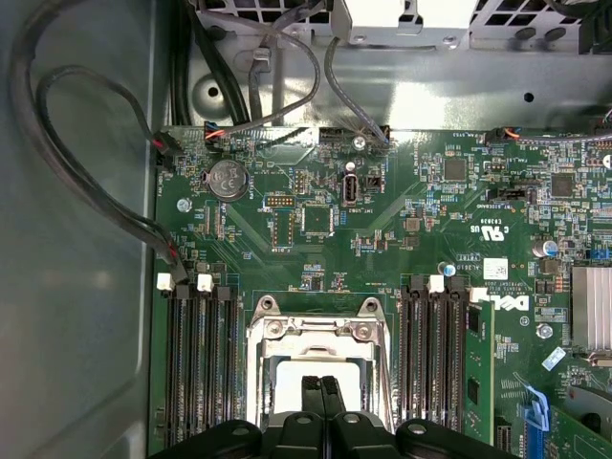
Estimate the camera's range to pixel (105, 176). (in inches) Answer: roughly 6.4 inches
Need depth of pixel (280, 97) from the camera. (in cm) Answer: roughly 22.3 centimeters
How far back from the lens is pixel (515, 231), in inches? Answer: roughly 8.0 inches
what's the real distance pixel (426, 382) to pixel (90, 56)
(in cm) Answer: roughly 21.5 centimeters
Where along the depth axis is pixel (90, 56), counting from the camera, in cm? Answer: roughly 14.8 centimeters
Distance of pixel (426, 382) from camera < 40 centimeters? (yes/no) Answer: yes
